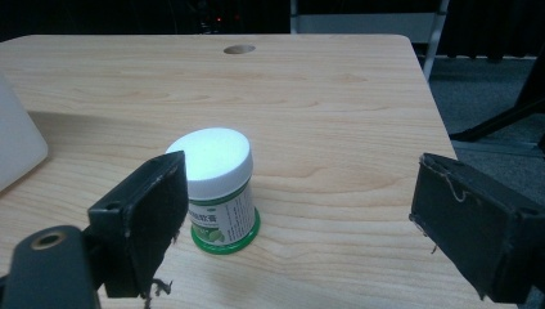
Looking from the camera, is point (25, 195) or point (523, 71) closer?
point (25, 195)

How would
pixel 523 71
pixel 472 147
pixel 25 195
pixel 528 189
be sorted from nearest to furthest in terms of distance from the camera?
1. pixel 25 195
2. pixel 528 189
3. pixel 472 147
4. pixel 523 71

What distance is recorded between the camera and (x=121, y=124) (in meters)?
0.266

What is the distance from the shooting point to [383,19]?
1.434m

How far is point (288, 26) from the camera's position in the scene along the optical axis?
2.008 metres

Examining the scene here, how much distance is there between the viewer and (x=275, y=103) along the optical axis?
27.9cm

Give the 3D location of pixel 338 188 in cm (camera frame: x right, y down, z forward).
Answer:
(4.3, 2.2, 17.9)

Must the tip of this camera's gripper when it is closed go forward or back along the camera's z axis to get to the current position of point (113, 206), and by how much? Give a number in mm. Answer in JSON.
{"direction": "back", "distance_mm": 50}

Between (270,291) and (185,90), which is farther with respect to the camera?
(185,90)

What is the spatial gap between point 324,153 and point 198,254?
4.44 inches

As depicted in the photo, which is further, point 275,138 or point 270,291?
point 275,138

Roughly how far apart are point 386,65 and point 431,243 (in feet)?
0.847

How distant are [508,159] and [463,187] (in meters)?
1.439

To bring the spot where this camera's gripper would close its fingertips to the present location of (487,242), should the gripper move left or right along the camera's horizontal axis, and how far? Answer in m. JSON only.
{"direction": "right", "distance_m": 0.042}

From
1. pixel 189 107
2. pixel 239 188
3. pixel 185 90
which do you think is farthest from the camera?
pixel 185 90

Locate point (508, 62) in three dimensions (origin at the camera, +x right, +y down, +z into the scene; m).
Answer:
(1.719, -0.667, 2.019)

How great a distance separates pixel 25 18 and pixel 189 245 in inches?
66.80

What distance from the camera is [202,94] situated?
0.308 metres

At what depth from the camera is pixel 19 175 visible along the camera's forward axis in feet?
0.663

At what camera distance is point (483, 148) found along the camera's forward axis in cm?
122.9

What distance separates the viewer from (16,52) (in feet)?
1.660

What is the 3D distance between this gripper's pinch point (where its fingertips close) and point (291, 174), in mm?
81

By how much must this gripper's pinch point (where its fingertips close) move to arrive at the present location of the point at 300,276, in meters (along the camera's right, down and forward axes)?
(0.005, 0.052, 0.022)

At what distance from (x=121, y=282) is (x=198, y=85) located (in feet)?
0.959

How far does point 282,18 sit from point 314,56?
5.933 feet

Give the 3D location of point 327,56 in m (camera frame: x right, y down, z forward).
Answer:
(0.075, -0.134, 0.380)

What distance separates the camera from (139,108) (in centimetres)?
29.1
